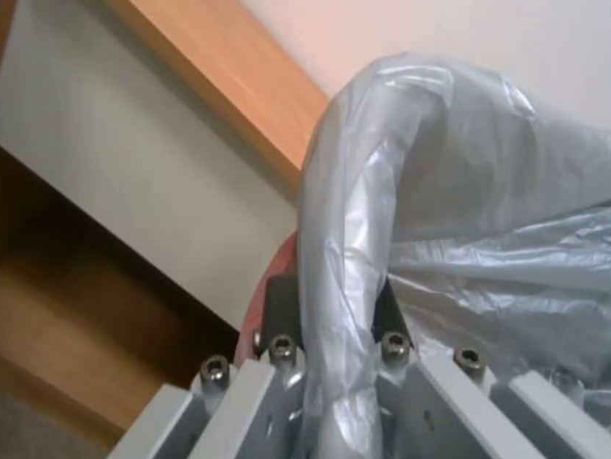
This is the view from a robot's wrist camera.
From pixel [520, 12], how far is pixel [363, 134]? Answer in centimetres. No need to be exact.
59
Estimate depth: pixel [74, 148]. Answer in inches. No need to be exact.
12
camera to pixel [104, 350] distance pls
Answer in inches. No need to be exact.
20
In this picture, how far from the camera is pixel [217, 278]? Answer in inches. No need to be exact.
15
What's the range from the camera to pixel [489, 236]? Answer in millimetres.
188
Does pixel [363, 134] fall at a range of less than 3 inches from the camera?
nope
